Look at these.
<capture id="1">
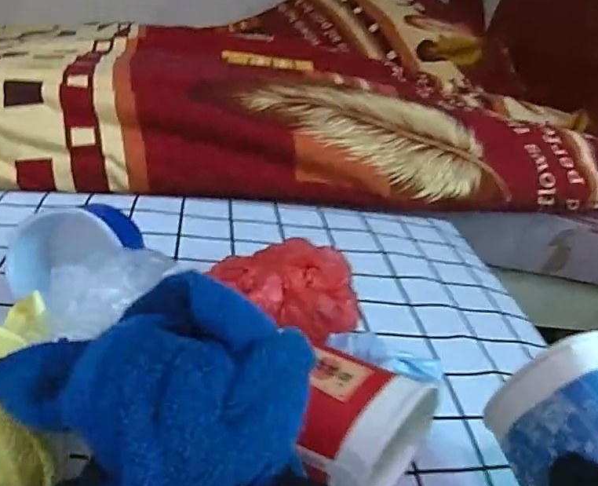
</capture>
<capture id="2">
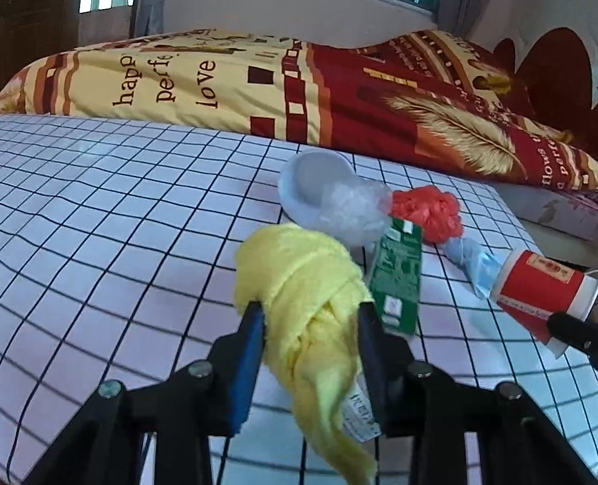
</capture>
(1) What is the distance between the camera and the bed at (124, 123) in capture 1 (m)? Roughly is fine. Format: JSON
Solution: {"value_m": 0.47}
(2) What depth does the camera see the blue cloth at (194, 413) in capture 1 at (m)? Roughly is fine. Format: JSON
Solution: {"value_m": 0.10}
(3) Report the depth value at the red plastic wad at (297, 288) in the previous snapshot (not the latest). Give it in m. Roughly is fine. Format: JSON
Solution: {"value_m": 0.28}
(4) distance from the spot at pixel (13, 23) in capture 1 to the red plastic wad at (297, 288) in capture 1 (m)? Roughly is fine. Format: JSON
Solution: {"value_m": 1.94}
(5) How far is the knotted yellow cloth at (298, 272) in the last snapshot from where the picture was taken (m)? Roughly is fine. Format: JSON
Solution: {"value_m": 0.12}
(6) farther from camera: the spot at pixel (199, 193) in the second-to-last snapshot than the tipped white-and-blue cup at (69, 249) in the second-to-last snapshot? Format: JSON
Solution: {"value": true}
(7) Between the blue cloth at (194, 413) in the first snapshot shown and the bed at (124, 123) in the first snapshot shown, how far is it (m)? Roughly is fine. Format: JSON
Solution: {"value_m": 0.43}
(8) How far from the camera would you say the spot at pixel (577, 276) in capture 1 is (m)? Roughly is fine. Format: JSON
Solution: {"value_m": 0.71}
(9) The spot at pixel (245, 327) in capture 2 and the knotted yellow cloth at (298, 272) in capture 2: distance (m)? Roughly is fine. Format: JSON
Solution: {"value_m": 0.03}
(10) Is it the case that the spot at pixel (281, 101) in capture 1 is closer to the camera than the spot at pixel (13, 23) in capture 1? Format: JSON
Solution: {"value": true}
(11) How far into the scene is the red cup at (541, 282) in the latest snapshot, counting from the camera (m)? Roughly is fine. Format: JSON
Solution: {"value_m": 0.17}
